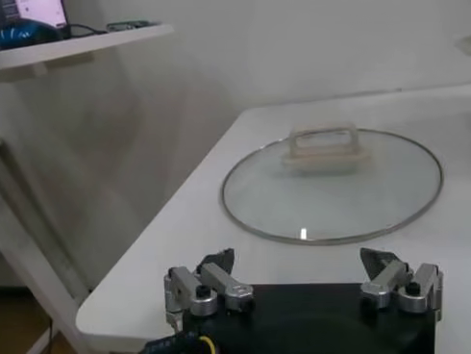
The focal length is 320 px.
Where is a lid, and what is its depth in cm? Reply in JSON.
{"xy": [341, 182], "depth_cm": 39.8}
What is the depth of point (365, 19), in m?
0.637
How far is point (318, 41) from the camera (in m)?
0.673
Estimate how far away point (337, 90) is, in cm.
71.8
